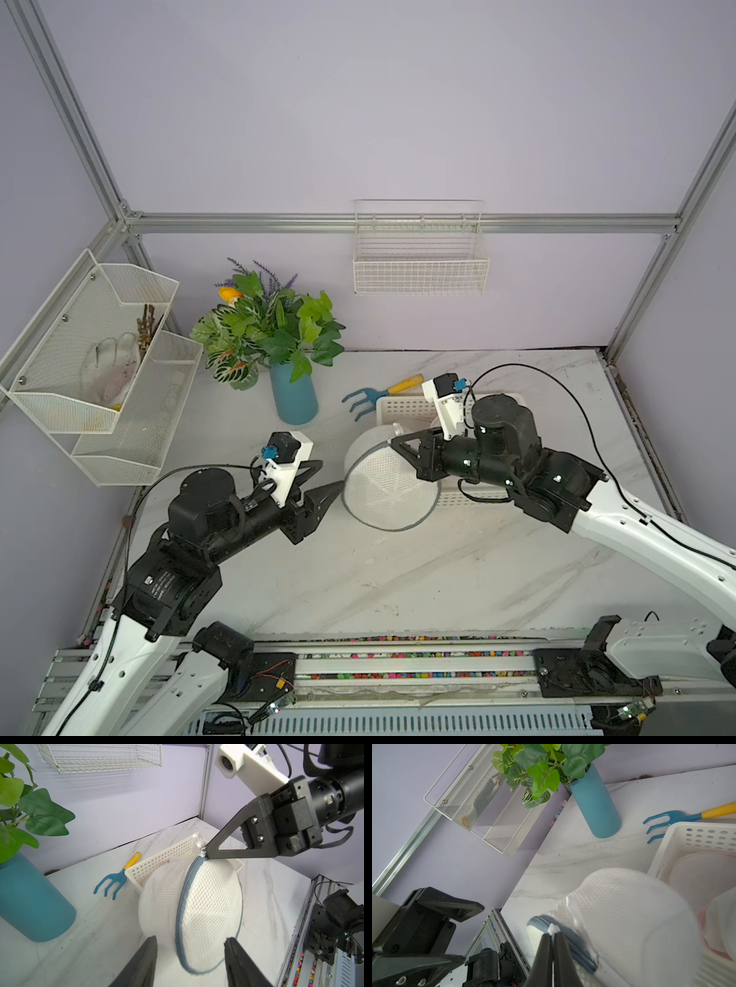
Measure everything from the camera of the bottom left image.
Is the grey-blue zipper @ 183,898 located on the left relative to the gripper in this image? True or false?
=> True
remaining TCP advance to the grey-blue zipper @ 183,898?
=> 6.5cm forward.
